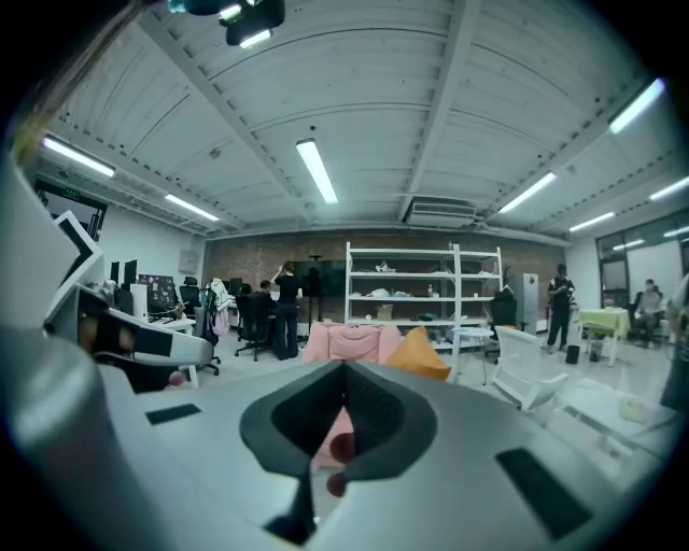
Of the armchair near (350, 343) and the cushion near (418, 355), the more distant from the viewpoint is the armchair.
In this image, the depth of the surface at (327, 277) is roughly 308 cm.
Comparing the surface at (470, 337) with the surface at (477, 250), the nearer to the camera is the surface at (470, 337).
